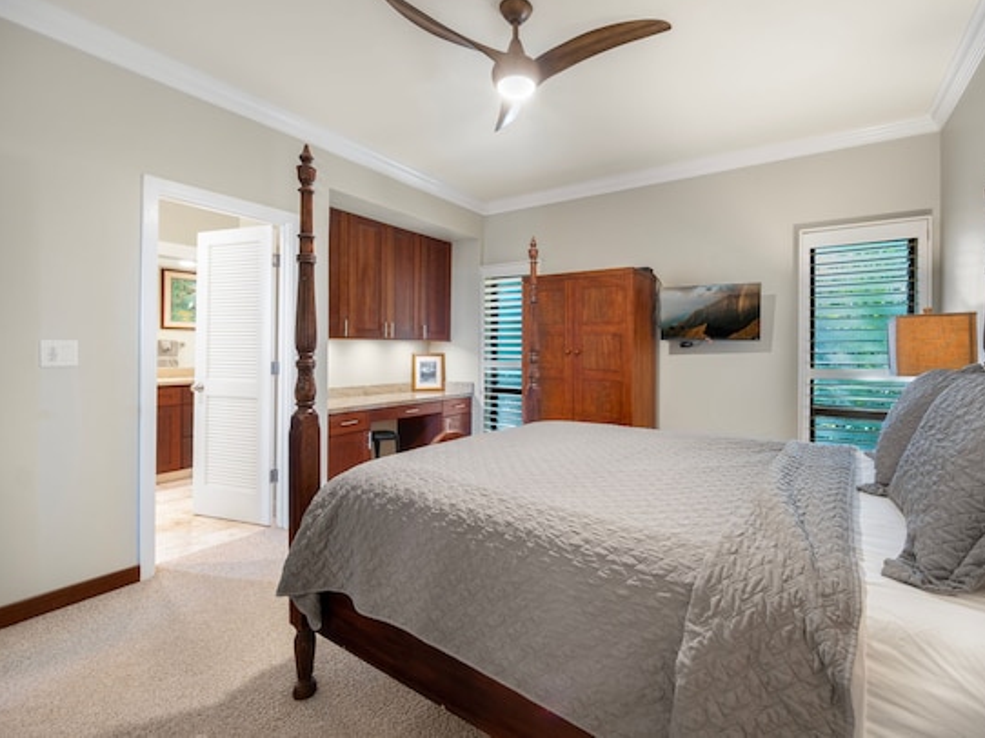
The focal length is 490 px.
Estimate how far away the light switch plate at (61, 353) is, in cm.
231.4
